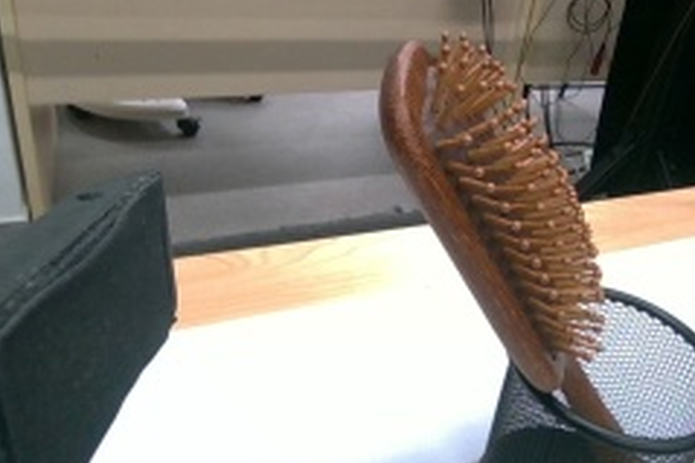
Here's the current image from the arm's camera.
[request] How far is the bristles from me, looking through this camera, in inches?
[reply] 7.7 inches.
[request] Before I go further, how long is the bristles, in inches?
[reply] 4.3 inches.
